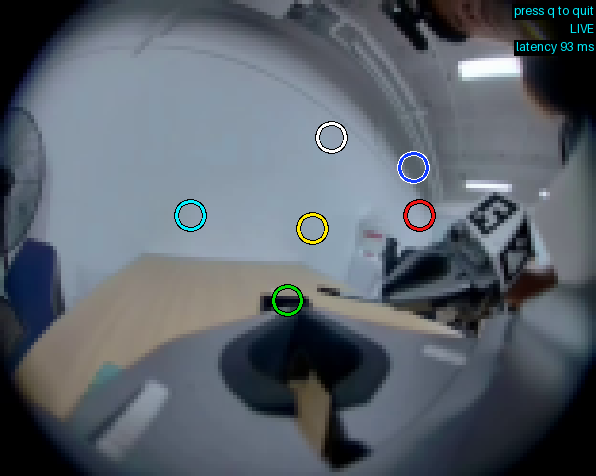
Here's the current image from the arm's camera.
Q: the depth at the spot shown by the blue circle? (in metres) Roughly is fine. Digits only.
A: 2.2
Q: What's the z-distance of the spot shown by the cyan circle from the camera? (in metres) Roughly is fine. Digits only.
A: 0.6
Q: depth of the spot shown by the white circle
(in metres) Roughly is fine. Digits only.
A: 1.0
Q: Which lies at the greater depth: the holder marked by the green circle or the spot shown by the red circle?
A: spot shown by the red circle
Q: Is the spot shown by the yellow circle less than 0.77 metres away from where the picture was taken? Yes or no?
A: No
